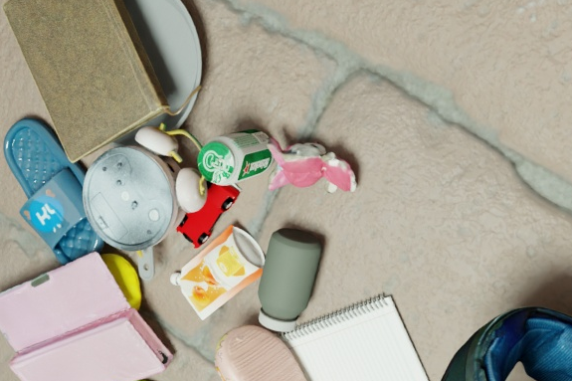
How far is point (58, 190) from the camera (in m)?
1.120
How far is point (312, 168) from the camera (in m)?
0.964
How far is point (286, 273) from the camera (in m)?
0.994
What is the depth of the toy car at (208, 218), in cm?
107.3
